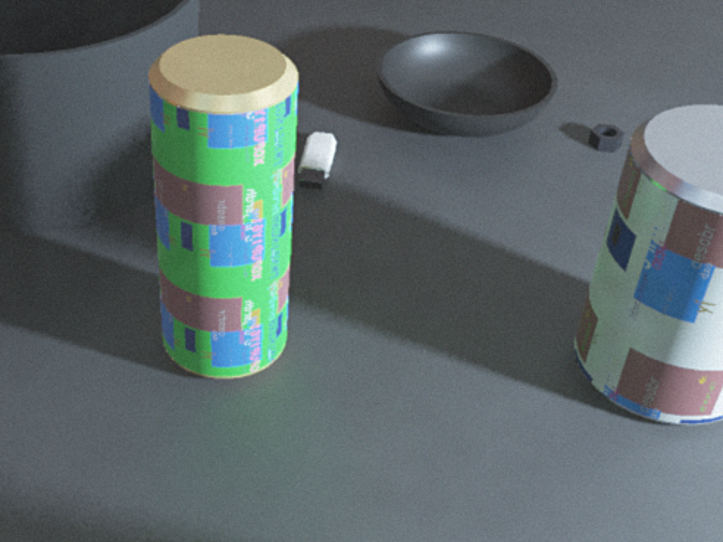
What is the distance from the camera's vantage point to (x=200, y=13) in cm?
70.2

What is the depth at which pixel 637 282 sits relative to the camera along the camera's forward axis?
405 millimetres

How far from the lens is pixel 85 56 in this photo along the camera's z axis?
1.494ft

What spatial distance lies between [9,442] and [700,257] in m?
0.27

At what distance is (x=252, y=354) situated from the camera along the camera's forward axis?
0.43m

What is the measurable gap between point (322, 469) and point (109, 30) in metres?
0.33

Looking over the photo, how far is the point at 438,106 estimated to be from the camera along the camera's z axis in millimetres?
618

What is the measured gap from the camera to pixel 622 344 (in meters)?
0.42

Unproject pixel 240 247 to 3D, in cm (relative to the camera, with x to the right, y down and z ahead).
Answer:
(-4.5, -0.9, 39.0)

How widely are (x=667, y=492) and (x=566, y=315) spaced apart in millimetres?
103

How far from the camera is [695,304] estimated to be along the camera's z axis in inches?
15.56

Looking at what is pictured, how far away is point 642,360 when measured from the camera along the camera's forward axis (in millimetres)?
419

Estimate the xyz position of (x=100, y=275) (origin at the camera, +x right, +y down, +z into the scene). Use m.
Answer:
(-0.121, 0.002, 0.482)

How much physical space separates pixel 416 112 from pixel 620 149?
120 mm

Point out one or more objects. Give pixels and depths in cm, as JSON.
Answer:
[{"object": "can", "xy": [701, 260], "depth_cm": 38.4}, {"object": "USB stick", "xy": [316, 160], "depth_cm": 55.8}]
